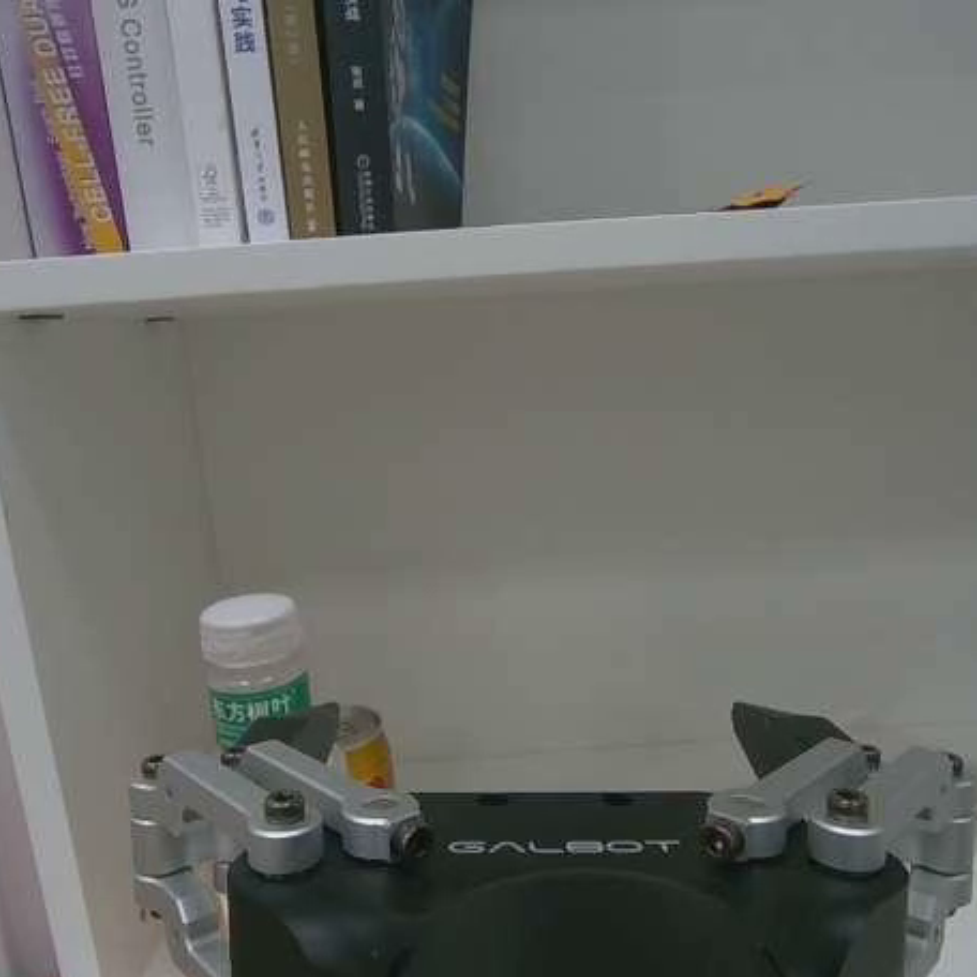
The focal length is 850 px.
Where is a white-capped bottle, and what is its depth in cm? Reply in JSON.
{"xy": [256, 671], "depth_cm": 33.4}
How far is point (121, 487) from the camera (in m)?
0.437
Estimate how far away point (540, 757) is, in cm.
61.2
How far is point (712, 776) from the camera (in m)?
0.570
